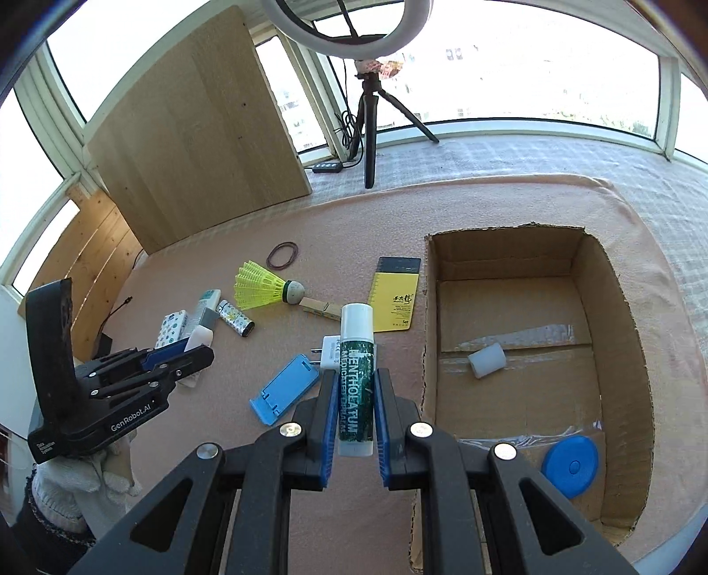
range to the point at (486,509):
2.2 inches
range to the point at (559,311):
8.2 inches
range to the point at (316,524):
7.1 inches
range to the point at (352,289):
12.1 inches
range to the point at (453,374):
8.6 inches
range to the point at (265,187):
18.1 inches
